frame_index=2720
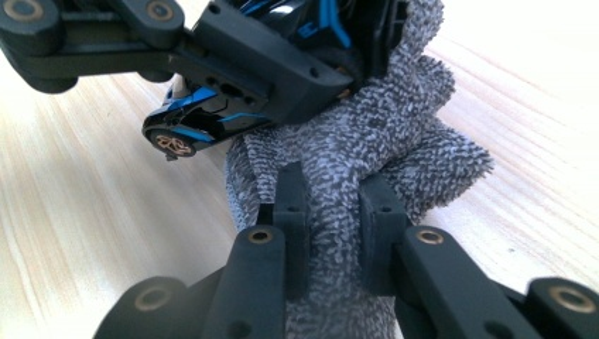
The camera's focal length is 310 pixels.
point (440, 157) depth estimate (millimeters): 95
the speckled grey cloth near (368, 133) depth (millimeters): 85
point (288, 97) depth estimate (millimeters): 79
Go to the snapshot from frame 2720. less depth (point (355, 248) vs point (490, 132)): point (355, 248)
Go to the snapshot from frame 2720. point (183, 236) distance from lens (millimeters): 170
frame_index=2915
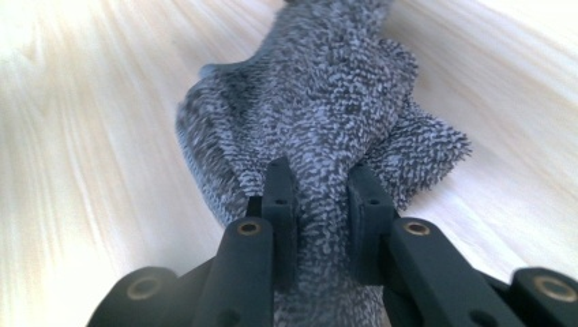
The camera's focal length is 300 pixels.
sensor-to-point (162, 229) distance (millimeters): 144
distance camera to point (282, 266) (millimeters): 72
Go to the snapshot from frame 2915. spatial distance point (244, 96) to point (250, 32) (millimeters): 83
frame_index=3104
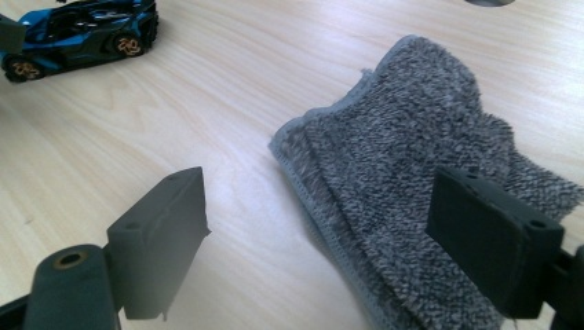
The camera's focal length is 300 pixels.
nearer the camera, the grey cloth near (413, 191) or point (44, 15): grey cloth near (413, 191)
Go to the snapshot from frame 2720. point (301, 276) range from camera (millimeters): 72
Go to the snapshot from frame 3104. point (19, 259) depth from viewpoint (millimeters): 175
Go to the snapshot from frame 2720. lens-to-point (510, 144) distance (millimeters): 156
